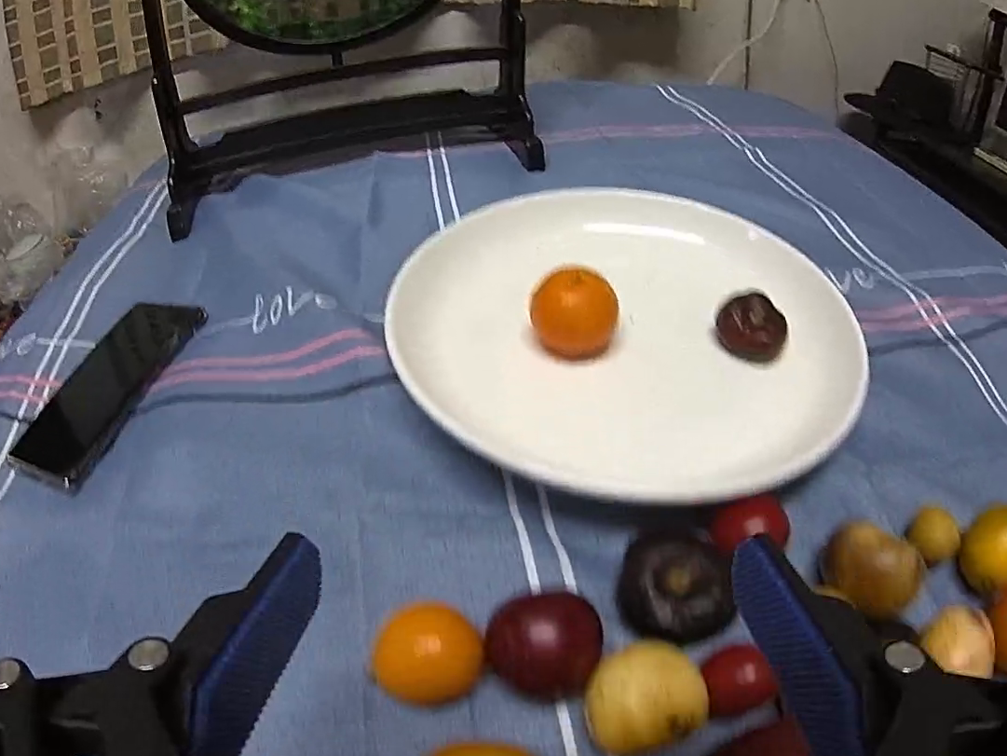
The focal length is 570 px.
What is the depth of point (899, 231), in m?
0.413
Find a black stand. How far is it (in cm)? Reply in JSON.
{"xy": [459, 115], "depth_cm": 52.1}
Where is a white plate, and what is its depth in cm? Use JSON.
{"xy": [661, 418], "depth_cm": 26.9}
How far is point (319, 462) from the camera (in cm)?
25.3
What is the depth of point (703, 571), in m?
0.190
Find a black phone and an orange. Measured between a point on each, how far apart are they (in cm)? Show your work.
Black phone: at (97, 397), depth ≈ 27.3 cm
Orange: at (573, 309), depth ≈ 27.7 cm
Offset across the image ≈ 28.2 cm
Depth offset = 27.7 - 27.3 = 0.4 cm
Straight-line distance = sqrt(offset across the image^2 + depth offset^2) = sqrt(28.2^2 + 0.4^2) = 28.2 cm
